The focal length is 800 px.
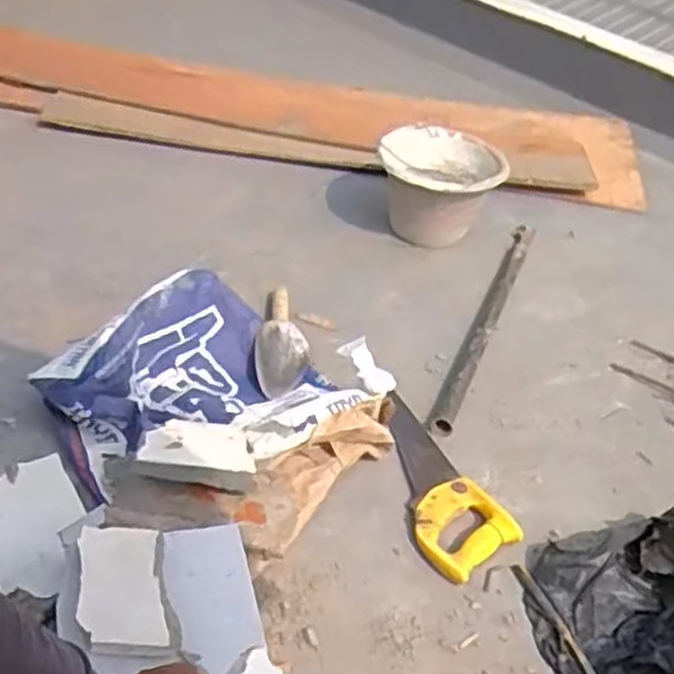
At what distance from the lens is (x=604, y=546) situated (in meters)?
1.039

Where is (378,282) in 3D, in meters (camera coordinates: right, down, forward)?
(0.078, -0.098, 1.541)

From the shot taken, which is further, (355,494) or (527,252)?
(527,252)

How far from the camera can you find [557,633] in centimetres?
96.4

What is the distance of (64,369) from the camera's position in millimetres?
1083

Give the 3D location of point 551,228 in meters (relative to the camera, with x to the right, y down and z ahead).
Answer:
(0.444, -0.220, 1.726)

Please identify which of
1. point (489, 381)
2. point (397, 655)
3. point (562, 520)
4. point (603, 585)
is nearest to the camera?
point (397, 655)

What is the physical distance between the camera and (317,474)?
1.095 metres

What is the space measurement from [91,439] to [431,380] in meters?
0.546

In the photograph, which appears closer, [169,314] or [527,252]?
[169,314]

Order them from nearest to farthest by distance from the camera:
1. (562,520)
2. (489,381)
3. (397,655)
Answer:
1. (397,655)
2. (562,520)
3. (489,381)

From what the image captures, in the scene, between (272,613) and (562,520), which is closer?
(272,613)

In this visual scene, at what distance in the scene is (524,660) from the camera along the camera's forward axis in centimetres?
93.3

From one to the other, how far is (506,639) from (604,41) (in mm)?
1777

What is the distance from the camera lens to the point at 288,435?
1.074 metres

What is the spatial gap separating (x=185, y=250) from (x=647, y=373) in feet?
2.874

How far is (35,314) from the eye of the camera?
130.7cm

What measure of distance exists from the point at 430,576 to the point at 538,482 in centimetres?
26.1

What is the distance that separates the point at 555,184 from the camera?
1848 millimetres

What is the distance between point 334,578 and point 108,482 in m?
0.326

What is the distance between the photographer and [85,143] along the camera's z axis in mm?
1794

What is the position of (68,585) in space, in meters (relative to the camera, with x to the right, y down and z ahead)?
(-0.292, 0.270, 0.836)

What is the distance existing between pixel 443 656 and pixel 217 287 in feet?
2.094
